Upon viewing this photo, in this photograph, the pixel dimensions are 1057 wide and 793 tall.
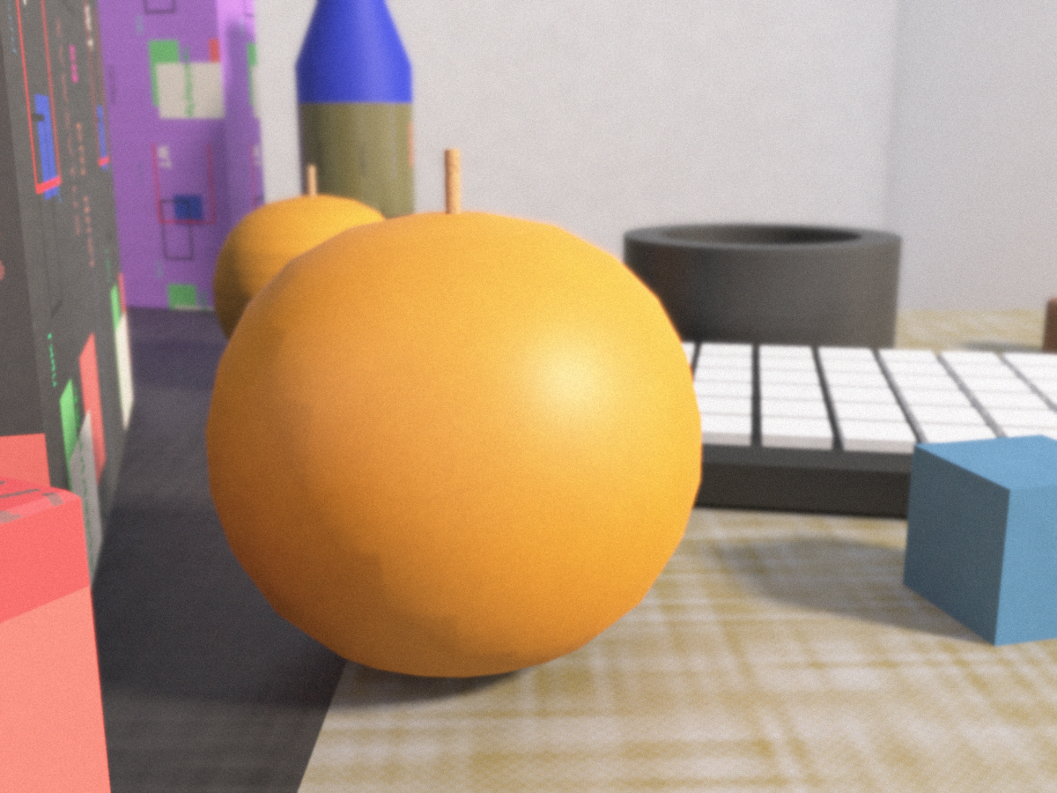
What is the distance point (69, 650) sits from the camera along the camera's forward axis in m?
0.10

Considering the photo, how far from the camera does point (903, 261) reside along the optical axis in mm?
3767

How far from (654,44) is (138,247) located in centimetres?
306.3

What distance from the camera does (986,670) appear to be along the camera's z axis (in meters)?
0.19

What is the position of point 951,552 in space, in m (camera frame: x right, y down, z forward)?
(0.078, 0.029, 0.211)

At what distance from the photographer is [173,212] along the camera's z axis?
0.55 metres

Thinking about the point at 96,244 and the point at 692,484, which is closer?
the point at 692,484

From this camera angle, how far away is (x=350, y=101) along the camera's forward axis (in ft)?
1.60

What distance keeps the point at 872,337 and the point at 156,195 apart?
345 mm

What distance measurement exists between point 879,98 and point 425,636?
153.03 inches

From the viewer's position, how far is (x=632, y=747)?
169mm

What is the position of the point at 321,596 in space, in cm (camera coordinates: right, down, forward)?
(-3.0, 2.9, 16.3)

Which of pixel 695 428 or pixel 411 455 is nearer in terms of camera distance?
pixel 411 455

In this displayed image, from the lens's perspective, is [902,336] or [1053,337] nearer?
[1053,337]

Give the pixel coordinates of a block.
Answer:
(986,535)

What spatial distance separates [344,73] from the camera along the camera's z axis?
48.4cm

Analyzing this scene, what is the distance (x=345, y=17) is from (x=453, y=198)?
336 millimetres

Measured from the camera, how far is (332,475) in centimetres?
15.5
